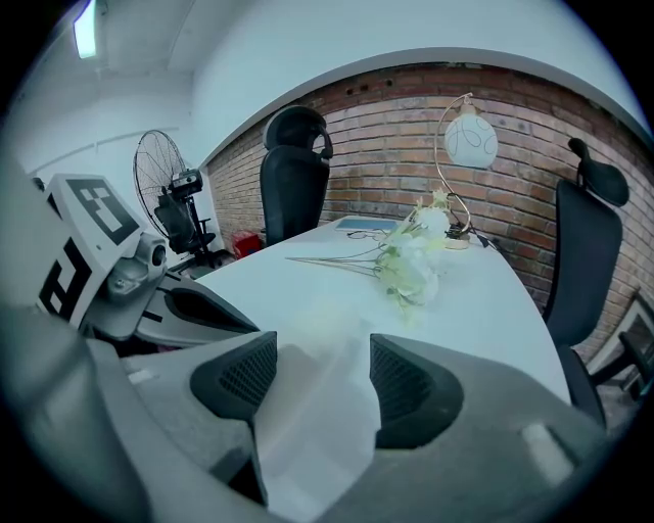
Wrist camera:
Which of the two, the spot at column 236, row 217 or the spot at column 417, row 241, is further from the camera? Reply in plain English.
Looks like the spot at column 236, row 217.
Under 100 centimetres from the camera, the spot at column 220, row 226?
no
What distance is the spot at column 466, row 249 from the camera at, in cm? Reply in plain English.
It's about 32.6 centimetres away.
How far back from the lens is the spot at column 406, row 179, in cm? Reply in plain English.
I'd estimate 56.2 centimetres.
